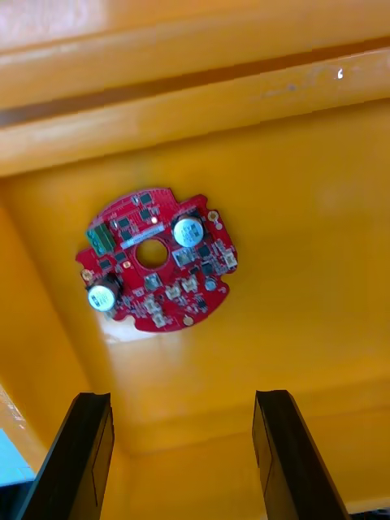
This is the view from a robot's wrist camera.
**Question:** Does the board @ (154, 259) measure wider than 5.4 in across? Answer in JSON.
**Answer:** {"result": false}

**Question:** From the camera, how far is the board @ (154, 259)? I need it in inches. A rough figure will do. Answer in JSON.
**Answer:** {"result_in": 8}

